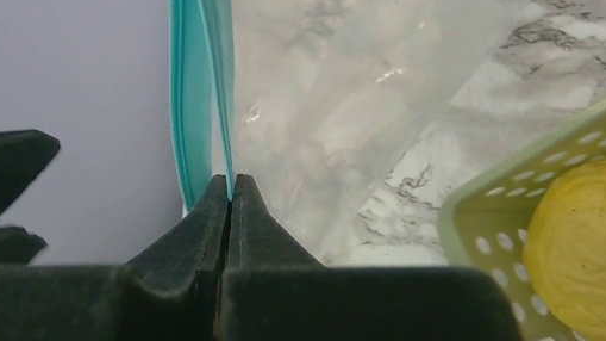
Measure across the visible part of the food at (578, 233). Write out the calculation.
True size ≈ 6.3 cm
Endpoints: (578, 167), (578, 332)
Size in pixels = 332 - 167 = 165 px
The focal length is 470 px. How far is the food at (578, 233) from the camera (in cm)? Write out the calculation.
Distance from the camera = focal length × true size / size in pixels = 470 × 6.3 / 165 = 17.9 cm
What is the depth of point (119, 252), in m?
0.708
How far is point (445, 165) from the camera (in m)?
0.310
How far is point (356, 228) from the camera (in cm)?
38.0
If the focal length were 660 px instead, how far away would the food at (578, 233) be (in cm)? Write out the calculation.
Distance from the camera = focal length × true size / size in pixels = 660 × 6.3 / 165 = 25.2 cm
